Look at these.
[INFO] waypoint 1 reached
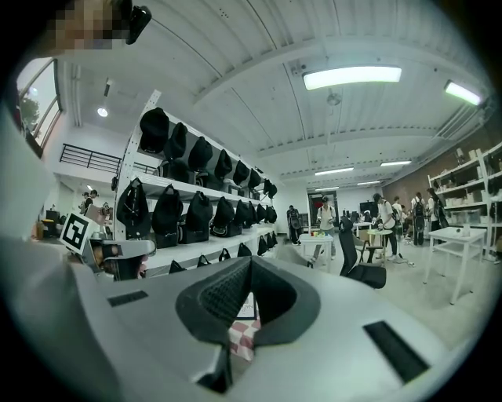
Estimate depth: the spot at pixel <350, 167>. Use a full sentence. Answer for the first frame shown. In camera coordinates, the spot at pixel <350, 167> has a depth of 9.0 feet.
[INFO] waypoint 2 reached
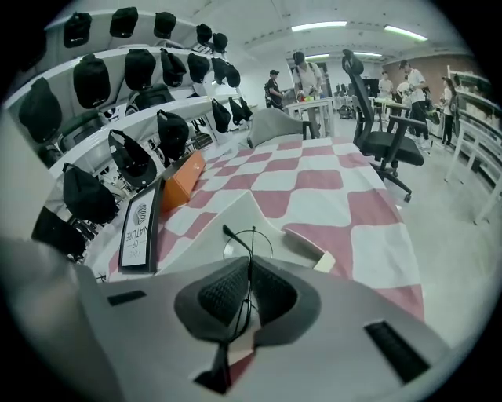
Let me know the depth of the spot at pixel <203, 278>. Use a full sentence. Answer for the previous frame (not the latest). The spot at pixel <203, 278> lies at roughly 0.2 feet from the camera.
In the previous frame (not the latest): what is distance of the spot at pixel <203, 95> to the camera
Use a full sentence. The distance from the camera to the spot at pixel <203, 95> comes out to 3.8 feet.
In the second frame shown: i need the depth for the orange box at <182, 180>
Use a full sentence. In camera coordinates, the orange box at <182, 180> has a depth of 0.9 feet.
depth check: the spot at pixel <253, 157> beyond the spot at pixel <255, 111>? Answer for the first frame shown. yes
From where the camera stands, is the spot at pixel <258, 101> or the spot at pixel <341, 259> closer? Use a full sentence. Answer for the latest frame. Checking the spot at pixel <258, 101> against the spot at pixel <341, 259>, the one with less depth is the spot at pixel <341, 259>.
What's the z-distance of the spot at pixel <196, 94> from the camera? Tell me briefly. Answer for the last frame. The spot at pixel <196, 94> sits 3.5 feet from the camera.
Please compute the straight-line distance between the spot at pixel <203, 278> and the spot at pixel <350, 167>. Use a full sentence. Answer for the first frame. In the real scene, the spot at pixel <203, 278> and the spot at pixel <350, 167> are separated by 13.4 feet, point to point.
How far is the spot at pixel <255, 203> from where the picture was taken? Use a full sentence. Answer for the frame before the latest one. The spot at pixel <255, 203> appears at a camera distance of 4.9 feet.
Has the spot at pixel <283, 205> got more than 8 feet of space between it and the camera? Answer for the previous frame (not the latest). yes
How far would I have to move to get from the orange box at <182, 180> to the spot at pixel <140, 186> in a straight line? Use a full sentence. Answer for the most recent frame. The vector from the orange box at <182, 180> to the spot at pixel <140, 186> has a length of 0.9 feet.
